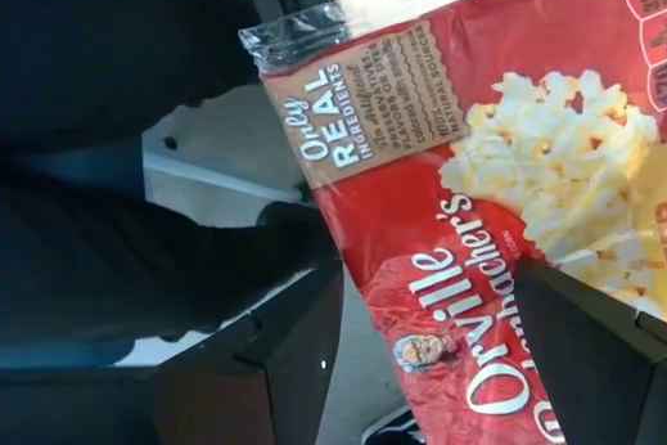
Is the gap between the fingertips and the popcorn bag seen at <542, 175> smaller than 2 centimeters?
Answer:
no
